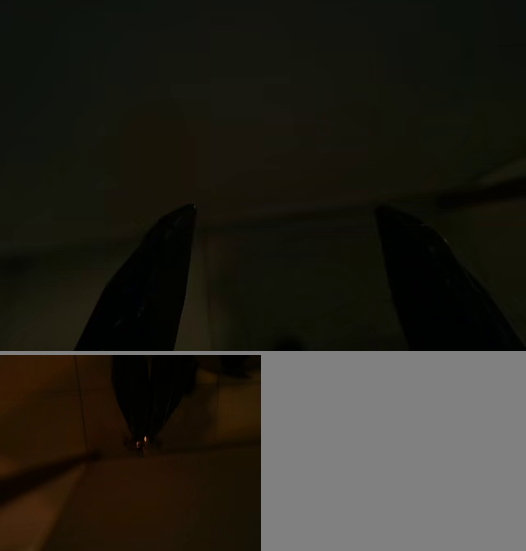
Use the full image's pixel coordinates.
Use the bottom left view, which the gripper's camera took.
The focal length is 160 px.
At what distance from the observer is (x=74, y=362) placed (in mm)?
602

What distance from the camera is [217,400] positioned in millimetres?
841

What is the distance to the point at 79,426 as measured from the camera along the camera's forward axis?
2.140 feet
